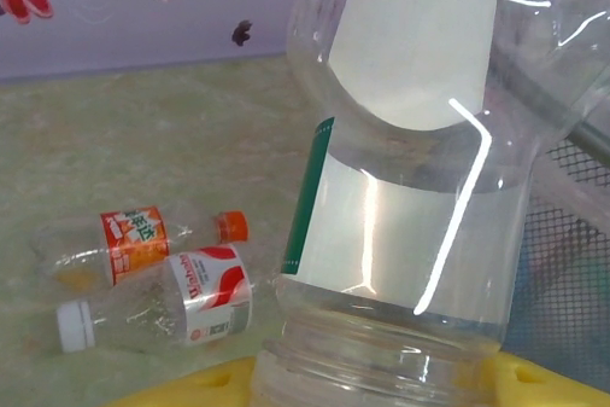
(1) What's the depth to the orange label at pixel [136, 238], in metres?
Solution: 0.352 m
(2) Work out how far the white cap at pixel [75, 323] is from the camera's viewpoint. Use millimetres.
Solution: 302 mm
